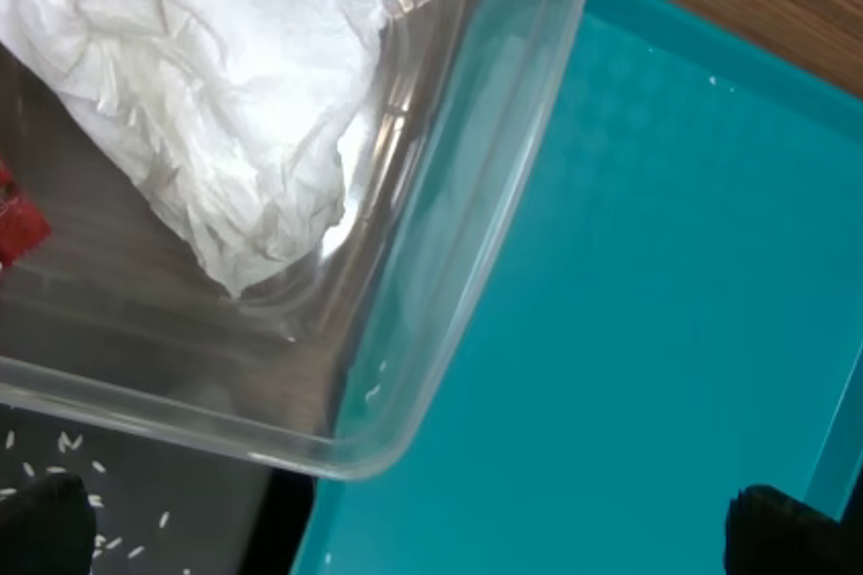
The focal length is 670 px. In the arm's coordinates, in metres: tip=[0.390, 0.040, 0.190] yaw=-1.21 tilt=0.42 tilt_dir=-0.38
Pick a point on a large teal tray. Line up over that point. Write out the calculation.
Large teal tray: pixel (671, 373)
Going straight down, the gripper lands at: (279, 289)
Gap right in the picture: about 0.199 m
Gap up in the picture: about -0.054 m
Picture right, in the arm's axes = (cos(yaw), sin(yaw)) = (cos(-1.21), sin(-1.21)) = (0.353, -0.936)
Picture up, in the arm's axes = (-sin(yaw), cos(yaw)) = (0.936, 0.353)
Move = gap right * picture right + gap up * picture up = 0.199 * (0.353, -0.936) + (-0.054) * (0.936, 0.353) = (0.020, -0.205) m
Goal = tip + move = (0.390, 0.040) + (0.020, -0.205) = (0.410, -0.165) m
Distance to move = sqrt(0.020^2 + (-0.205)^2) = 0.206 m
Lined up before the move (within 0.02 m)? 0.206 >= 0.02, so no
